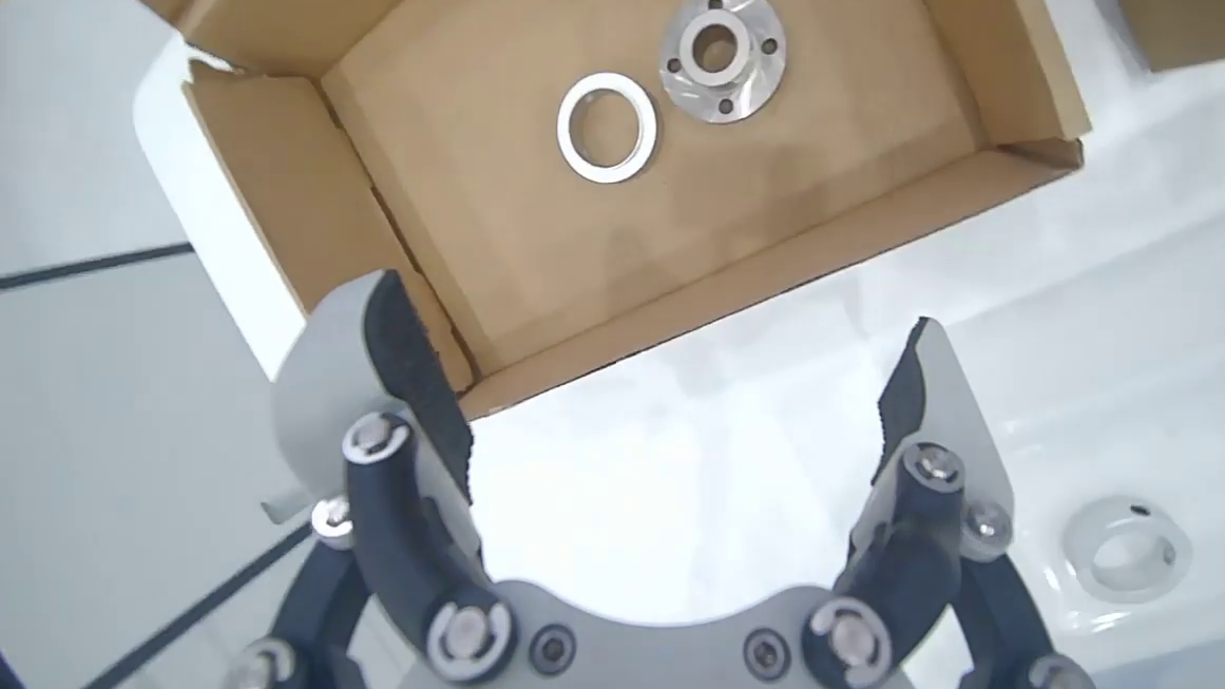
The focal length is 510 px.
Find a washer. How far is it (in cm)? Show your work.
Location: (603, 81)
Opposite edges: (607, 72), (607, 183)
Span in the image = 183 - 72 = 111 px
True span: about 5.0 cm
Distance = focal length * true span / span in the image = 510 * 5.0 / 111 = 23.0 cm
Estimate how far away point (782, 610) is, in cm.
6.1
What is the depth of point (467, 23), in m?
0.253
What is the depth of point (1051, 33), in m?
0.136
